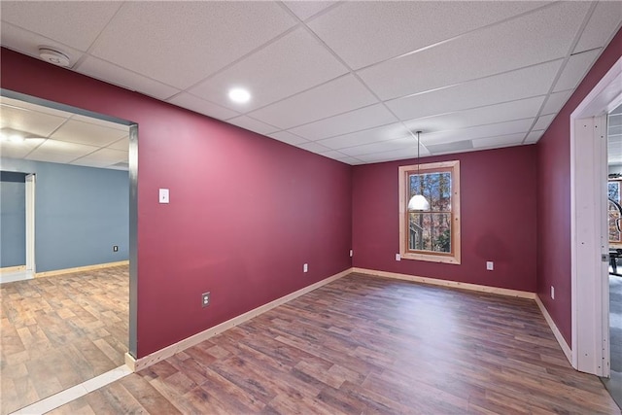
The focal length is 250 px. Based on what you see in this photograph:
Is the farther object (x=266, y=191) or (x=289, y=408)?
(x=266, y=191)

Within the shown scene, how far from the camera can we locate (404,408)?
1.73 m

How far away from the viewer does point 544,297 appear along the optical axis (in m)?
3.26

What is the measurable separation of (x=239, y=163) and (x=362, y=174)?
3.12 m

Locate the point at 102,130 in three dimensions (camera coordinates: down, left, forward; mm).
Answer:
(-981, 2664, 3223)

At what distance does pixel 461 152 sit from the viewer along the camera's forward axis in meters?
4.39

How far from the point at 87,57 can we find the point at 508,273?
18.5 ft

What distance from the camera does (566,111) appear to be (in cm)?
237

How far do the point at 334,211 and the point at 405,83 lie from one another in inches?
125

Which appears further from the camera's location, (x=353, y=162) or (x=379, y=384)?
(x=353, y=162)

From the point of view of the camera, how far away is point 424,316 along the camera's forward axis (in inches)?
128

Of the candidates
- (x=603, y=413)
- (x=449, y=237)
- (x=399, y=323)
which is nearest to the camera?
(x=603, y=413)

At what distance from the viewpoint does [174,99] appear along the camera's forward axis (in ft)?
7.72

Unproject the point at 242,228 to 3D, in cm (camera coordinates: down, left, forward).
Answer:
(27, 86, 315)

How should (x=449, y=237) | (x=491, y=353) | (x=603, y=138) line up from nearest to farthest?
(x=603, y=138) → (x=491, y=353) → (x=449, y=237)

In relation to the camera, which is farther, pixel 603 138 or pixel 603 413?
pixel 603 138

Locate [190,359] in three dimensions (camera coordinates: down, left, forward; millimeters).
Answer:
(1397, 1115, 2324)

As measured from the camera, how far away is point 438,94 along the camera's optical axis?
2234 millimetres

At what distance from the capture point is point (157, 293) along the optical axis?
2.31m

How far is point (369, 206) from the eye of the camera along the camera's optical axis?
5402 millimetres

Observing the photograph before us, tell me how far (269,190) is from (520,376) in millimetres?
3162

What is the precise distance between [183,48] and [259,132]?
1772 mm

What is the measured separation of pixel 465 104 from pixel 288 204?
2512 mm
